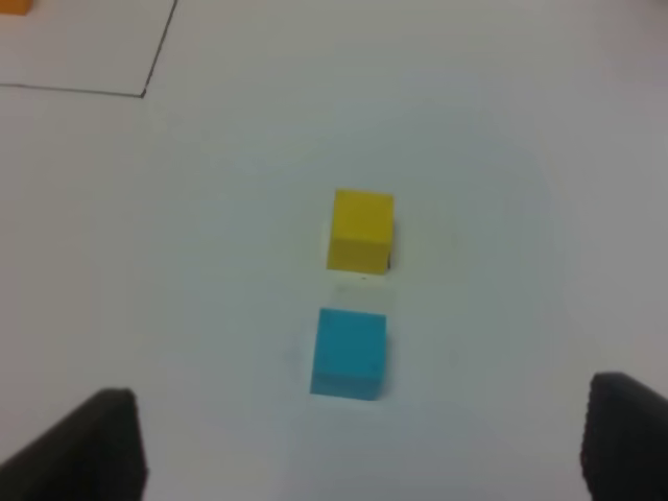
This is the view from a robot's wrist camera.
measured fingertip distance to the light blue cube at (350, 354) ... 24 centimetres.
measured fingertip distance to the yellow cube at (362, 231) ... 29 centimetres.
